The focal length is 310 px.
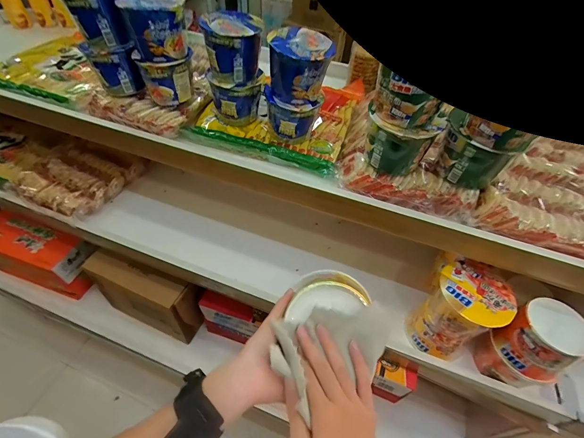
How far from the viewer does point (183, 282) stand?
0.947 metres

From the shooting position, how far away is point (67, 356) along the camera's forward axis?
1469 millimetres

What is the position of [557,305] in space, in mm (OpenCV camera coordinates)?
(519, 169, 600)

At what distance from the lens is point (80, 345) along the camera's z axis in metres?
1.483

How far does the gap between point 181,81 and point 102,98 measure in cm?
21.0

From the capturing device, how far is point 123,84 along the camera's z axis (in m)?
0.742

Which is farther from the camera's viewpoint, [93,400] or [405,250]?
[93,400]

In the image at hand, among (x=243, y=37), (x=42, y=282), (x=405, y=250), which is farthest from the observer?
(x=42, y=282)

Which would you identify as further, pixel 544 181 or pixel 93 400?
pixel 93 400

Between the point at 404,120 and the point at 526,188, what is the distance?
1.036 feet

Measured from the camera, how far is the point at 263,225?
1101mm

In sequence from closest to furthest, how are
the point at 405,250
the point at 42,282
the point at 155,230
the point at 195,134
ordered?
the point at 195,134 → the point at 405,250 → the point at 155,230 → the point at 42,282

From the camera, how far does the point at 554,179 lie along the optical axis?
2.136 feet

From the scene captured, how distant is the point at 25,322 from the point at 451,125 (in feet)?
6.096

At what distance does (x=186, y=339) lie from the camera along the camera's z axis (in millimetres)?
1068

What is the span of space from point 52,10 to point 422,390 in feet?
6.186

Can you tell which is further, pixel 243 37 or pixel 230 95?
pixel 230 95

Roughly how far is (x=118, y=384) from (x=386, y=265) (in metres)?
1.431

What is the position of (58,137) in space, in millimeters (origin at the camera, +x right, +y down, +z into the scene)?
(-879, -309, 1158)

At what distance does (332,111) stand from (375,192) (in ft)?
1.029

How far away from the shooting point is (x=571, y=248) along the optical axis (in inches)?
21.54

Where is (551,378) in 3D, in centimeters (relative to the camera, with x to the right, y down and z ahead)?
(53.2, 32.7, 62.9)

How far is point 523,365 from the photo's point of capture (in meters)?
0.615
